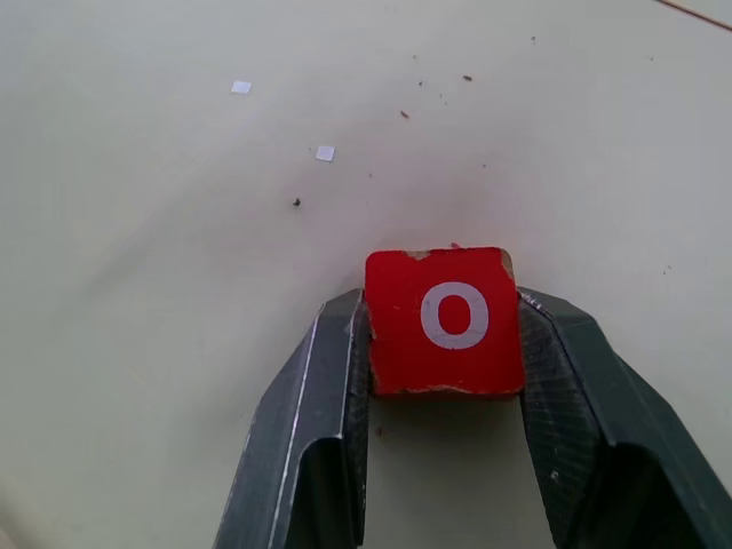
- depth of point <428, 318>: 9 centimeters
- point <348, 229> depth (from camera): 12 centimeters
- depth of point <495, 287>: 10 centimeters
